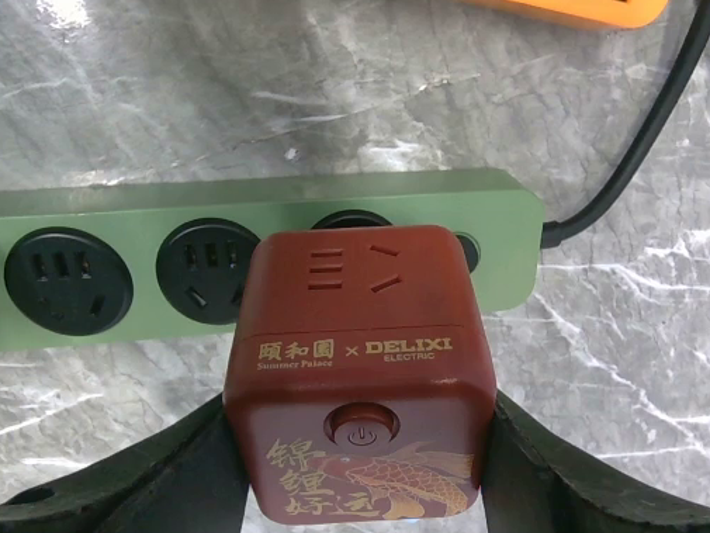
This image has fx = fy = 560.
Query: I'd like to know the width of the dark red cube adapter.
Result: I'd put it at 5.4 cm.
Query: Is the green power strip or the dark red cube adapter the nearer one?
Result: The dark red cube adapter is nearer the lens.
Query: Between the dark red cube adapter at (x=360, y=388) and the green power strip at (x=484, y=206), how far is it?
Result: Best guess: 9.9 cm.
